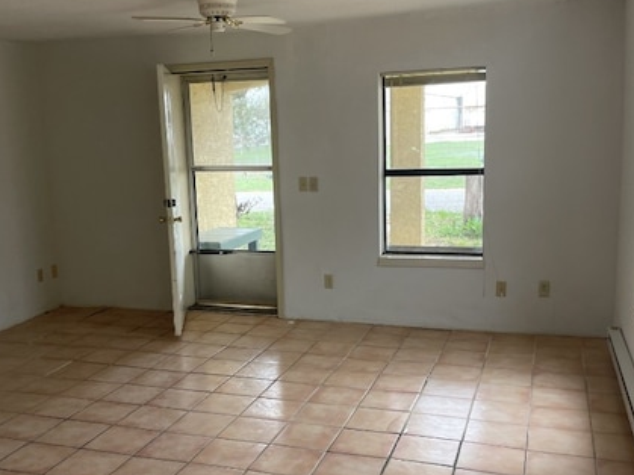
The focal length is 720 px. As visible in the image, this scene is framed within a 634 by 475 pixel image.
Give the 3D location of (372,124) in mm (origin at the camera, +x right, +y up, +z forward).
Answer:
(391, 793, 5131)

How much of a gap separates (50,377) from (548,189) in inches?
136

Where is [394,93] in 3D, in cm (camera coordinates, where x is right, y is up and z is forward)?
(54, 102, 516)

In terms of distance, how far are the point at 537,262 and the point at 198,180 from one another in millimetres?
2713

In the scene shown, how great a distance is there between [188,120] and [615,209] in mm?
3230

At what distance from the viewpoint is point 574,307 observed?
4.91m

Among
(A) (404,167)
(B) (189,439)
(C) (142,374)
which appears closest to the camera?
(B) (189,439)

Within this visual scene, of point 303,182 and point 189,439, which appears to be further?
point 303,182

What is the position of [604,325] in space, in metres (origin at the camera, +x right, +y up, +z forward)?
(1.91, -0.59, 4.88)

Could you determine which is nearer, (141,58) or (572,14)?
(572,14)

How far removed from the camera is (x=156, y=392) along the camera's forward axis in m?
4.08

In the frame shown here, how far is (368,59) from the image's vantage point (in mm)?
5077

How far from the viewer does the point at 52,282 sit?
6.06 metres

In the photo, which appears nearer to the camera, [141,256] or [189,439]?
[189,439]

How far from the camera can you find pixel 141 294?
595 centimetres

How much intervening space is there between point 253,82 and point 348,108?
2.92 feet

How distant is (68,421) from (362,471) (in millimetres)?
1624

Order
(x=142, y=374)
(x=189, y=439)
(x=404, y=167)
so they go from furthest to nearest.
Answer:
(x=404, y=167) → (x=142, y=374) → (x=189, y=439)

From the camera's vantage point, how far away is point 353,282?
17.6 feet

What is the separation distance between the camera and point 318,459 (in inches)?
126

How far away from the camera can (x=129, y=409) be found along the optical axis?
3840mm

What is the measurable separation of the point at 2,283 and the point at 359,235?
9.22 feet

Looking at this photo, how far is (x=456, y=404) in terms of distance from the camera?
382 centimetres
